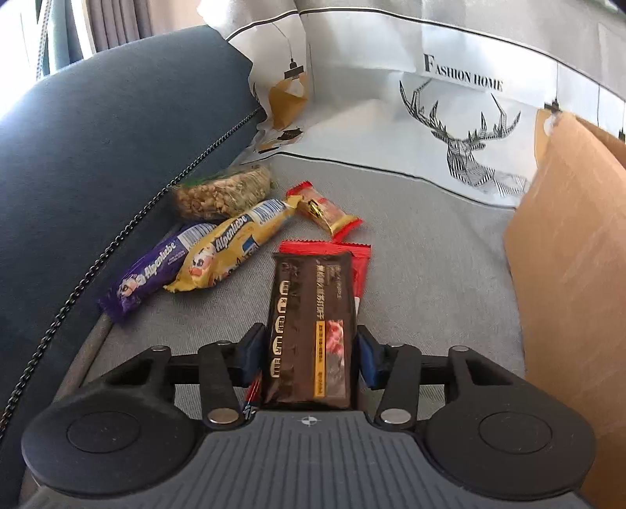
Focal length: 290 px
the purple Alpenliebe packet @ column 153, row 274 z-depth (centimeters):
18
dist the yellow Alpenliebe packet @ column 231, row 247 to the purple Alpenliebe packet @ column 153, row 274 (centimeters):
6
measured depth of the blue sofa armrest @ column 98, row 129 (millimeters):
145
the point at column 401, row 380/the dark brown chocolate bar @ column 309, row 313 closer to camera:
point at column 401, row 380
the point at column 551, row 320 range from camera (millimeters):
131
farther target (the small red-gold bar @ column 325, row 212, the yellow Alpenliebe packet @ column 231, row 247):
small red-gold bar
